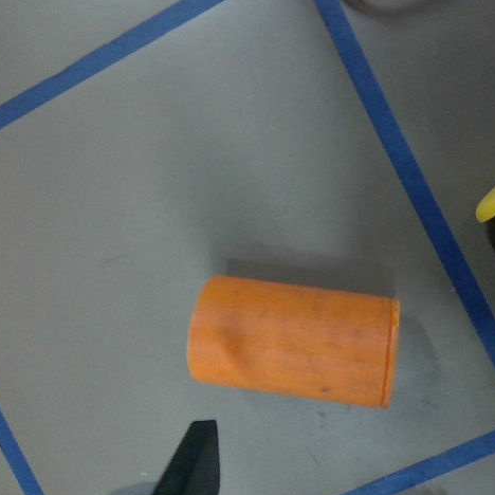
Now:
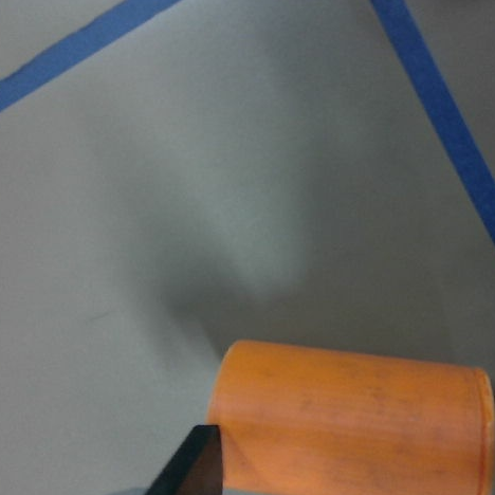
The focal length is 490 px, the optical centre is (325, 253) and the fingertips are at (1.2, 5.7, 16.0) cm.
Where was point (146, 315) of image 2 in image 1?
[148, 259]
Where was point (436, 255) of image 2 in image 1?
[372, 218]
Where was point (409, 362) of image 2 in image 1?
[344, 290]
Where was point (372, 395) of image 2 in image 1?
[312, 308]
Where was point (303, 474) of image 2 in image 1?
[259, 364]
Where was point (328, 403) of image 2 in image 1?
[279, 312]
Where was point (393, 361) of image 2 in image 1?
[332, 288]
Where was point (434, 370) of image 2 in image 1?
[360, 295]
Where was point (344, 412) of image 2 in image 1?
[291, 318]
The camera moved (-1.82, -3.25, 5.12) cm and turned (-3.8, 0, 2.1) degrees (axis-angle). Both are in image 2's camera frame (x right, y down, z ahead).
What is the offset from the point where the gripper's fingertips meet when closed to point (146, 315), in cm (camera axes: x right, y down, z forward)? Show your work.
Match in image 1: (148, 259)
Lens distortion: small
Without the rotation = (148, 259) rotated by (3.8, 0, -2.1) degrees = (148, 233)
Shift in y = 233 - 315 = -82 px
Pixels from centre = 233 - 253 = -20 px
Depth = (focal length · move down - pixels from centre · move ahead) / shift = (490 · (-3.25) - (-20) · 5.12) / (-82) = (-1592.5 - (-102.4)) / (-82) = -1490.1 / (-82) = 18.2 cm
Right of the camera = (x - centre x) · depth / focal length = (146 - 325) · 18.2 / 490 = -6.6 cm
Down from the camera = (y - centre y) · depth / focal length = (315 - 253) · 18.2 / 490 = 2.3 cm
Offset = (right, down, depth) - fingertips = (-6.6, 2.3, 18.2) - (1.2, 5.7, 16.0) = (-7.8, -3.4, 2.2) cm
Between the fingers? no
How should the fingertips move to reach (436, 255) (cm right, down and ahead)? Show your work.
Match in image 1: (372, 218)
Lens distortion: small
Without the rotation = (372, 218) rotated by (3.8, 0, -2.1) degrees = (370, 183)
Shift in y = 183 - 255 = -72 px
Pixels from centre = 183 - 253 = -70 px
Depth = (focal length · move down - pixels from centre · move ahead) / shift = (490 · (-3.25) - (-70) · 5.12) / (-72) = (-1592.5 - (-358.4)) / (-72) = -1234.1 / (-72) = 17.1 cm
Right of the camera = (x - centre x) · depth / focal length = (436 - 325) · 17.1 / 490 = 3.9 cm
Down from the camera = (y - centre y) · depth / focal length = (255 - 253) · 17.1 / 490 = 0.1 cm
Offset = (right, down, depth) - fingertips = (3.9, 0.1, 17.1) - (1.2, 5.7, 16.0) = (2.7, -5.6, 1.1) cm
Between the fingers? no
